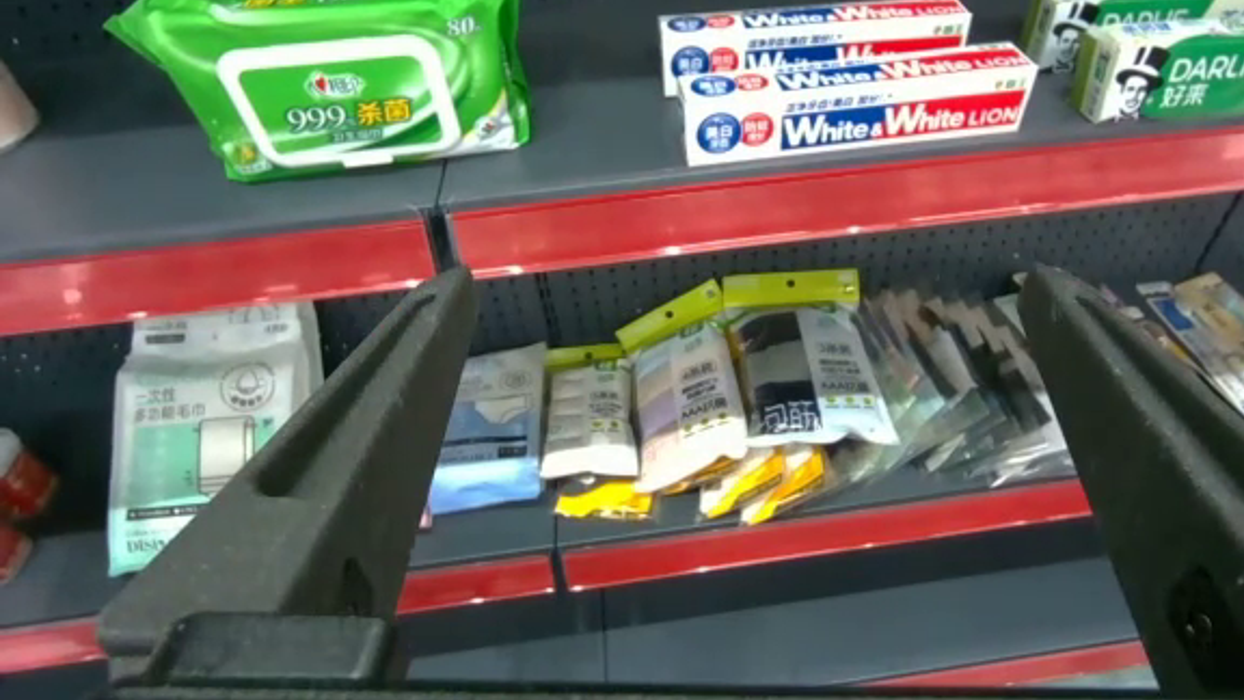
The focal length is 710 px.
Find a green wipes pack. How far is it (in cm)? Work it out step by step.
Pixel: (342, 68)
Endpoints: (176, 82), (514, 55)
Size in the image = √((514 - 176)² + (82 - 55)²) = 339 px
Physical size ≈ 18.2 cm
Depth = focal length · physical size / size in the image = 710 · 18.2 / 339 = 38.1 cm
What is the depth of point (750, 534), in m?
0.699
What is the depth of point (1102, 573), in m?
0.991
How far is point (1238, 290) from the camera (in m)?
0.910
